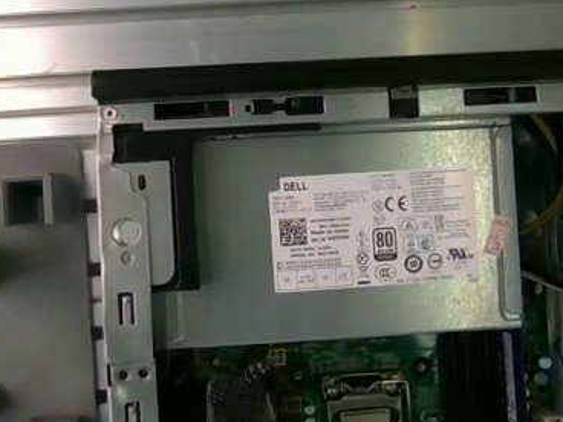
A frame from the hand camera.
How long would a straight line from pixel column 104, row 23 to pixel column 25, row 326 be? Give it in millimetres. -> About 195 millimetres apart.
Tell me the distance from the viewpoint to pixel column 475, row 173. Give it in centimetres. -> That's 23.6 centimetres.
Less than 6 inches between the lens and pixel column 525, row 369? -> no
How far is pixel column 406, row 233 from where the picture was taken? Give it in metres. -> 0.233 metres from the camera.
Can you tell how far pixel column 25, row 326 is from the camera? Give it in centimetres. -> Close to 35.9 centimetres.
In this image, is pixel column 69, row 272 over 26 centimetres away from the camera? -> yes
